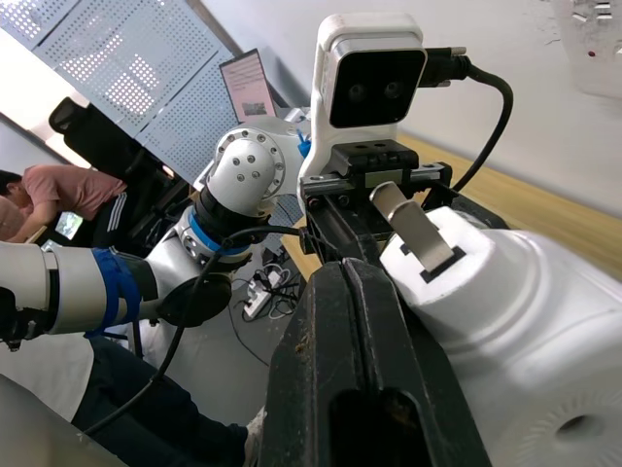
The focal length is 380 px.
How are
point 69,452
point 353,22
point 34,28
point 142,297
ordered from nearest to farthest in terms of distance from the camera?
point 353,22 < point 69,452 < point 142,297 < point 34,28

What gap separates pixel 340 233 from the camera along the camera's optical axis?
5.98 inches

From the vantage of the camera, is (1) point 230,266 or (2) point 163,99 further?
(2) point 163,99

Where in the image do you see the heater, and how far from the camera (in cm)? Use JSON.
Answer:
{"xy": [530, 332], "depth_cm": 6.9}

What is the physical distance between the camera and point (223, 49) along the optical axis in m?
1.28

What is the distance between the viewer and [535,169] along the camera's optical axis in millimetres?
424

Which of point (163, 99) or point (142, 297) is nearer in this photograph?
point (142, 297)

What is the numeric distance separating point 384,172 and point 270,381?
133mm

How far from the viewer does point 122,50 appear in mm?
1222

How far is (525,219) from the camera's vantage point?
41.7cm

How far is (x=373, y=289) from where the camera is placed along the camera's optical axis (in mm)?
78

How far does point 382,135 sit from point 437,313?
0.468 feet

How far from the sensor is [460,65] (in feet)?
0.60

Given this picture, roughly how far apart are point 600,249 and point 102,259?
441 millimetres

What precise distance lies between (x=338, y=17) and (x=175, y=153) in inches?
55.22

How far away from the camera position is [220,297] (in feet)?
1.13

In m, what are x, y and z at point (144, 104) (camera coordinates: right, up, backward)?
(-0.584, 0.443, -1.329)

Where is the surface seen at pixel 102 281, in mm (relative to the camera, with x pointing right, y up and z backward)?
(-162, -39, -295)
